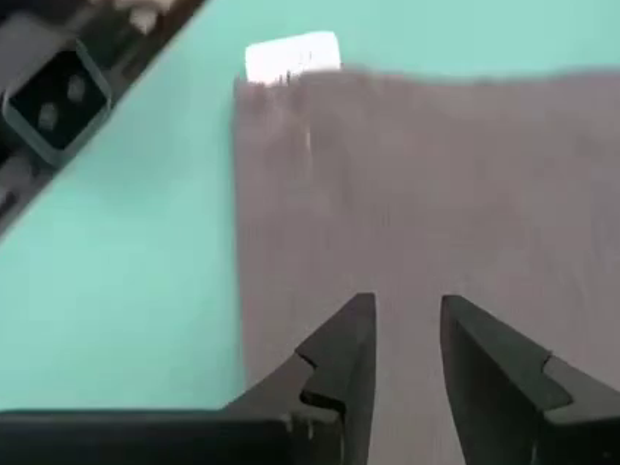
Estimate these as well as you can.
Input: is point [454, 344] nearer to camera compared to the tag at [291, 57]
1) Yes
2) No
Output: 1
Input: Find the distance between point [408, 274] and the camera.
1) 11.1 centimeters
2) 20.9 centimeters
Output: 2
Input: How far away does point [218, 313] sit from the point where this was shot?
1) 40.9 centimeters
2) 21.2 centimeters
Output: 2
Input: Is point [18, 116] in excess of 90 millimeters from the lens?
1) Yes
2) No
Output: 1
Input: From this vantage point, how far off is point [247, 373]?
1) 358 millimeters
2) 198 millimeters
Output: 2
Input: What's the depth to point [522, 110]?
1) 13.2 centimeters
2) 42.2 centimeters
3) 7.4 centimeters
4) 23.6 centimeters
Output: 4
